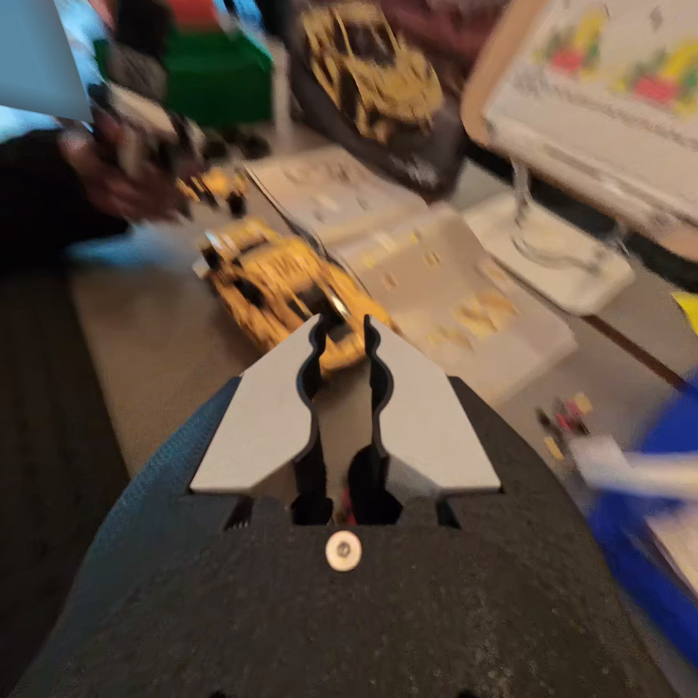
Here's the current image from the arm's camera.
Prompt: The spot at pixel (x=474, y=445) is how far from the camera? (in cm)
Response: Approximately 7.2 centimeters.

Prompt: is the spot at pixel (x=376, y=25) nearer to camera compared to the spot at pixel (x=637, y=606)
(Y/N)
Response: N.

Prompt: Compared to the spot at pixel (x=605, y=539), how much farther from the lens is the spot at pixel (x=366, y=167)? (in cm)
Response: Approximately 33.9 centimeters.

